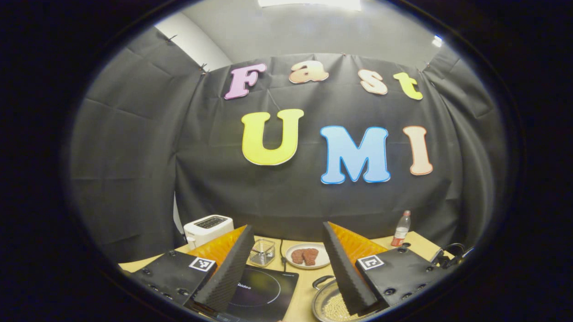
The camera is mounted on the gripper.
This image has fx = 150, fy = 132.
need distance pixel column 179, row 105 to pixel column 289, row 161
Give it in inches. 37.4
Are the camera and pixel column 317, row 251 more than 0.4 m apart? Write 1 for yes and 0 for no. 1
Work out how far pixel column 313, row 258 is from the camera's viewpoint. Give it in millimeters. 476
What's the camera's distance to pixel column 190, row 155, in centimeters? 85.3
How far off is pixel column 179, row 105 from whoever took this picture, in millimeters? 819
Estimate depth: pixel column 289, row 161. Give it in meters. 0.738
